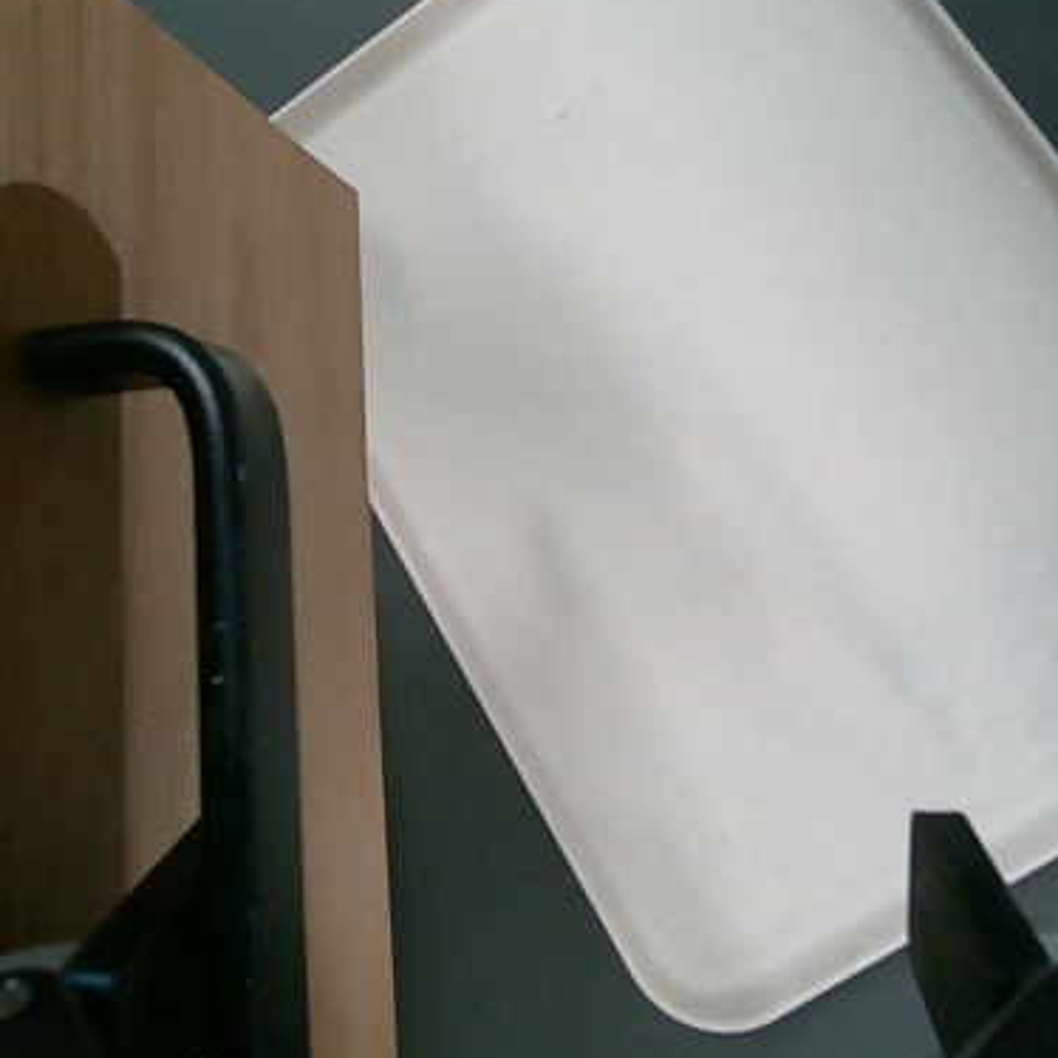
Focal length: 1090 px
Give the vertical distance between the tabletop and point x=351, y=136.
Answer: About 0.000 m.
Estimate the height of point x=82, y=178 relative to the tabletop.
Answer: About 0.242 m.
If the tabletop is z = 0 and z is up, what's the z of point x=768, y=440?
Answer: About 0.000 m.
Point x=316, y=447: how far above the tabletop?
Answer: About 0.177 m.
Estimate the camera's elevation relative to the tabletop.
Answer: About 0.385 m.
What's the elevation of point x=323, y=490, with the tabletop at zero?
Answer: About 0.177 m.
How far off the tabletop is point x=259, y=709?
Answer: About 0.267 m.
